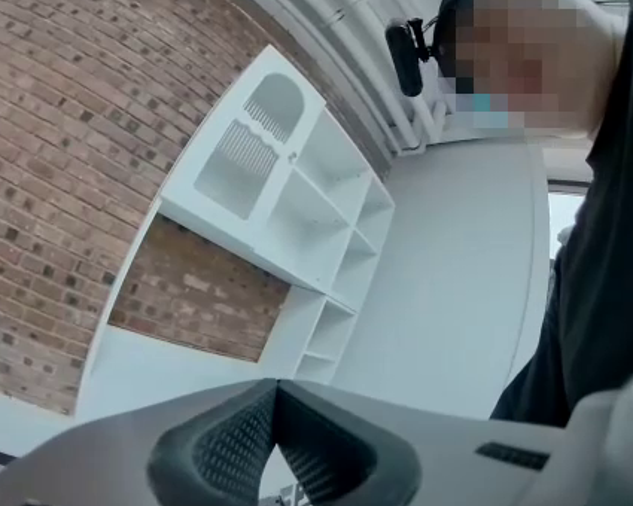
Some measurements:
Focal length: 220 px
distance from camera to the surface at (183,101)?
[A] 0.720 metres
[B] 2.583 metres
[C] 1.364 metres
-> [A] 0.720 metres
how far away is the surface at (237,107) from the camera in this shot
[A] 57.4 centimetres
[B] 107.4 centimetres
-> [A] 57.4 centimetres
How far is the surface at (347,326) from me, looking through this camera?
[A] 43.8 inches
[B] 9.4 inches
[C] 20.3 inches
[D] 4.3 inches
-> [A] 43.8 inches
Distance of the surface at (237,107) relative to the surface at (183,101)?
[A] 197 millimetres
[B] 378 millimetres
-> [B] 378 millimetres
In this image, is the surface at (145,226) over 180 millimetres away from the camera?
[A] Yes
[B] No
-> [A] Yes
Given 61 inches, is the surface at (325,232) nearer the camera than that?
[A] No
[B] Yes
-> [B] Yes
